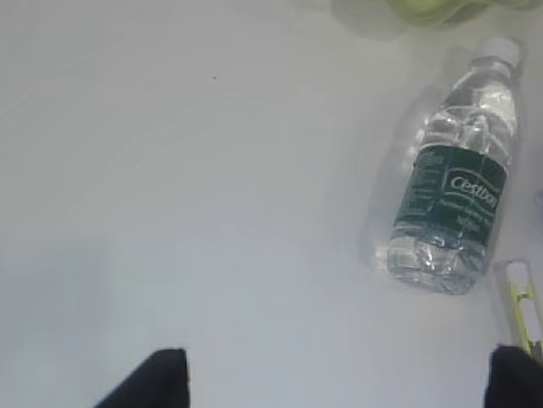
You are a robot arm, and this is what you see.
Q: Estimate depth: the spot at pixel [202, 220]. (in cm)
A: 49.6 centimeters
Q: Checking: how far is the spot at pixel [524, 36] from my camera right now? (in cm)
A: 50.6 centimeters
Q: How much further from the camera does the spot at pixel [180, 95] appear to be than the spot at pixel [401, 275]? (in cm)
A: 8.4 centimeters
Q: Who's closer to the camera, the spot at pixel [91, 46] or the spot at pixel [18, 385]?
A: the spot at pixel [18, 385]
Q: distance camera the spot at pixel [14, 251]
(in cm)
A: 51.0 centimeters
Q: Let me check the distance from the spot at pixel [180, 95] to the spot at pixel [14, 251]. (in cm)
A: 16.5 centimeters
